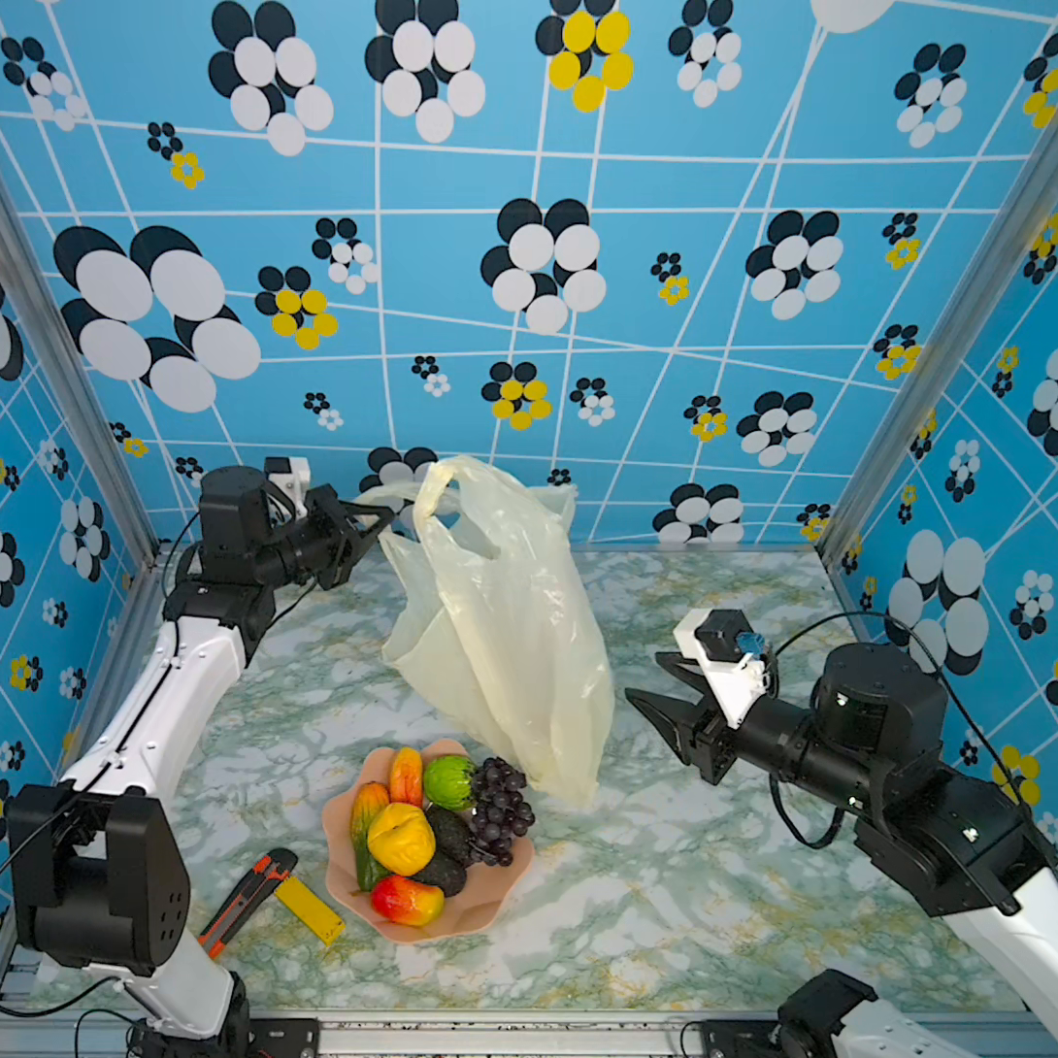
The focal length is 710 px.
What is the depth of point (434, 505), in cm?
68.7
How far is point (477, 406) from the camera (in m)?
1.064
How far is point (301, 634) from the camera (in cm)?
112.0
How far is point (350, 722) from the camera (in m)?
1.021
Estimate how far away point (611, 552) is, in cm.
123.3
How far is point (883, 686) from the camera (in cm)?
46.0
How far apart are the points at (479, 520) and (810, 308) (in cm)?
63.0
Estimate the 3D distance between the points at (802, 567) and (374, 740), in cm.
77.0
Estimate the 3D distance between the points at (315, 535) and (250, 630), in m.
0.138
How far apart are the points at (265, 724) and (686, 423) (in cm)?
77.1
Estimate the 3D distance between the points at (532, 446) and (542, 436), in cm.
2.3
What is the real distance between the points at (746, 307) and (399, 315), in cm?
45.9
